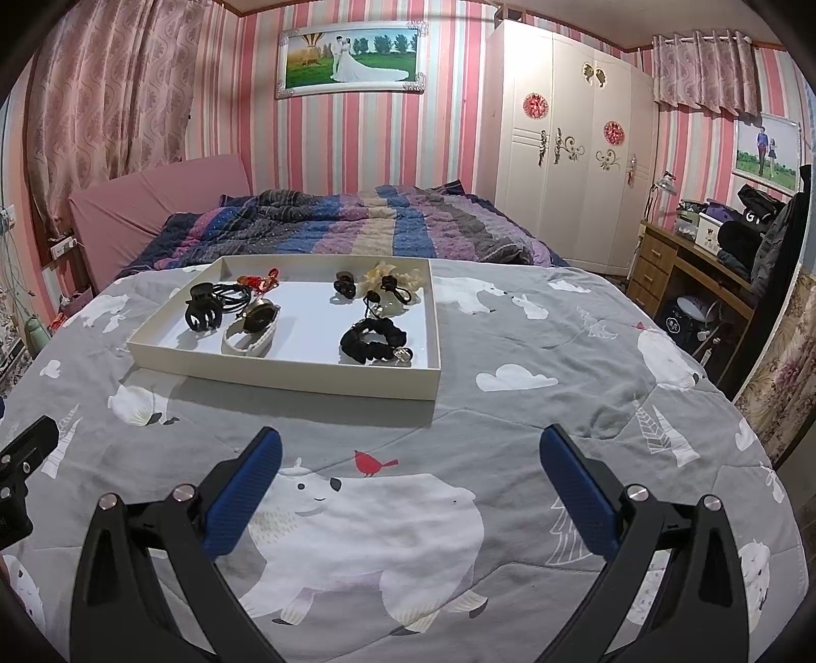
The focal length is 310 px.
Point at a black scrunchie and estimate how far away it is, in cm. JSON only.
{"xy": [352, 343], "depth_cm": 29.1}
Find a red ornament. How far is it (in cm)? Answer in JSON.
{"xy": [536, 106], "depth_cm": 176.5}
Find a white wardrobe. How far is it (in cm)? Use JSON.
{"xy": [565, 164], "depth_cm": 201.0}
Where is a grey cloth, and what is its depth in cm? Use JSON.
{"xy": [457, 551], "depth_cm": 15.1}
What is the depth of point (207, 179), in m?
1.870
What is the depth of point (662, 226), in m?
2.029
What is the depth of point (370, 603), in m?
0.122
